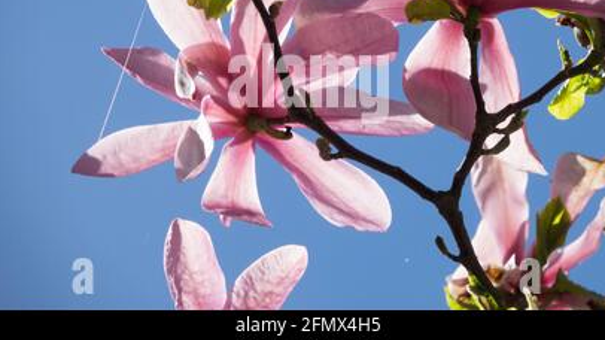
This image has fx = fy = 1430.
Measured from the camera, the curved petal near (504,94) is 75 cm away.
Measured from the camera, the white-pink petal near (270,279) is 76 cm away.
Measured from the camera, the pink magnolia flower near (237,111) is 75 cm away.
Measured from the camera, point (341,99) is 73 cm away.
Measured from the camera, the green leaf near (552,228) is 78 cm away.
